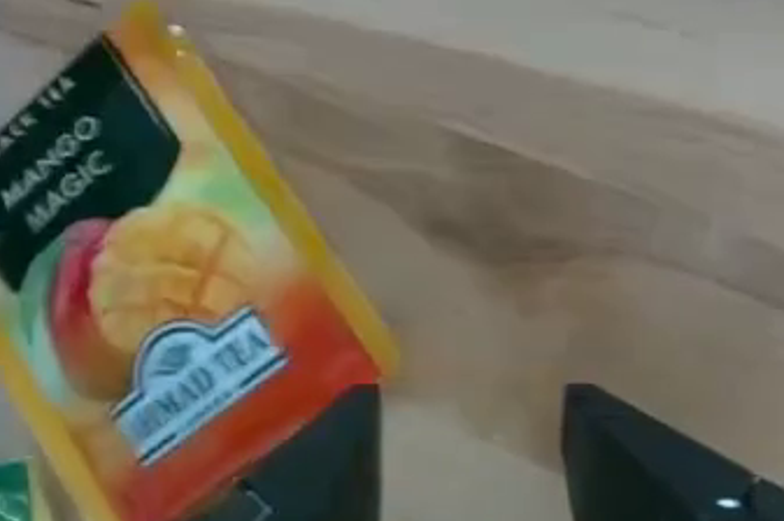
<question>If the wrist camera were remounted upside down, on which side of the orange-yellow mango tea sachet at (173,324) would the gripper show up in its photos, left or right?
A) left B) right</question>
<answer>A</answer>
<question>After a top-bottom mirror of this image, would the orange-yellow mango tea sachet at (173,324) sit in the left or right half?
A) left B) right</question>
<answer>A</answer>
